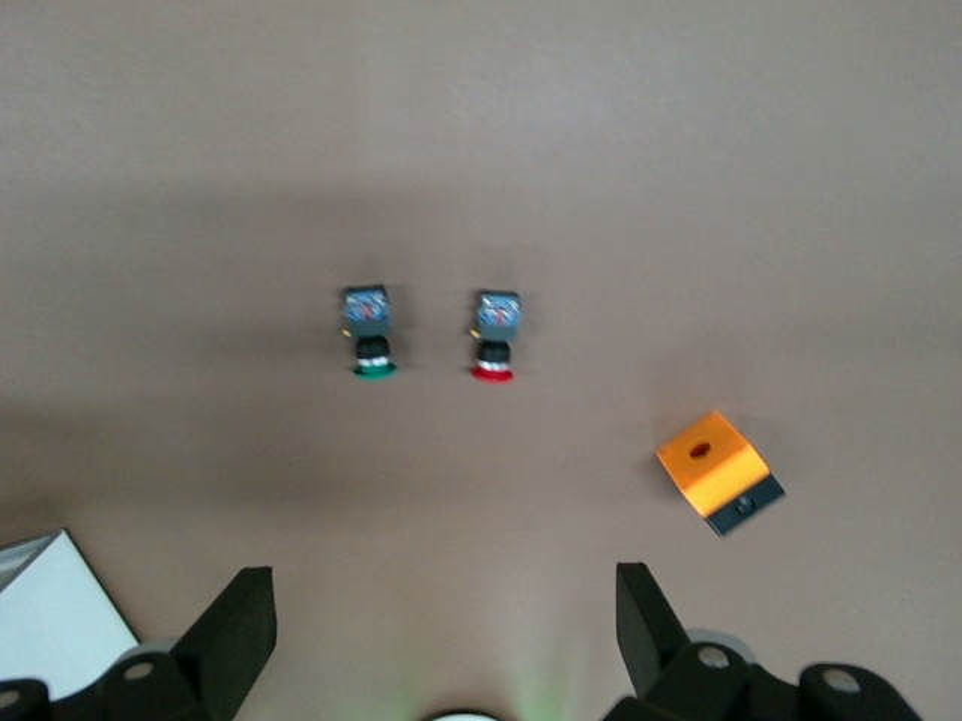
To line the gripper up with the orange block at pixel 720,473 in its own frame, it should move 21.7 centimetres right and 7.4 centimetres down.
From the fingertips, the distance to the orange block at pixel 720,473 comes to 39.9 centimetres.
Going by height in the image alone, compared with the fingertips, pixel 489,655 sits lower.
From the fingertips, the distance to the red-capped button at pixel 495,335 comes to 34.4 centimetres.
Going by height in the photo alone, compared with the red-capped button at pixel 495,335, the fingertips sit lower.
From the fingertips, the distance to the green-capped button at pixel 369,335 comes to 35.3 centimetres.
